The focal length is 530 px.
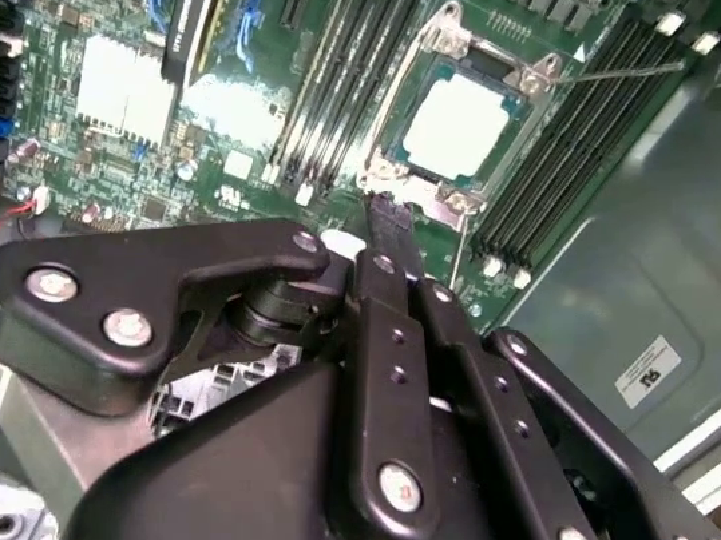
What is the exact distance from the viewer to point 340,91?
0.852 ft

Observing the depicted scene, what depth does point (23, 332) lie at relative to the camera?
0.06 metres

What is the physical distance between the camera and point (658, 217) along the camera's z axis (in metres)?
0.25

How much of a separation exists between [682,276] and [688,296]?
0.01 metres

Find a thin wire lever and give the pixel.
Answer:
(620, 72)

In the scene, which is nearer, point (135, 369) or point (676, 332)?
point (135, 369)

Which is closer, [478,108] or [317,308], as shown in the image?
[317,308]

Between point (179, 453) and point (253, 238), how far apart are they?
52 mm

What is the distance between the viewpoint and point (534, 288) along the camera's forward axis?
0.32m

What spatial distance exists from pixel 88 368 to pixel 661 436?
20.6 centimetres

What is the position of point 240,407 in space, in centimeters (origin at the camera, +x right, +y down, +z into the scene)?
(-1.7, 1.9, 7.2)

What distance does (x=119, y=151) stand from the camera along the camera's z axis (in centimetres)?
27.9

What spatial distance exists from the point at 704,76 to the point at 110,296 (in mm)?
287

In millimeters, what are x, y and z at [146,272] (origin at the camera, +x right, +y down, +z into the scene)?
(-33, 0, 81)

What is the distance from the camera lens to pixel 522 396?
0.10 metres

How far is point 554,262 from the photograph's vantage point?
0.31m

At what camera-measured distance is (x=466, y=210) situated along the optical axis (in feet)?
0.97

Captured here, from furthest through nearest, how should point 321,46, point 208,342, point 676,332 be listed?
point 321,46, point 676,332, point 208,342
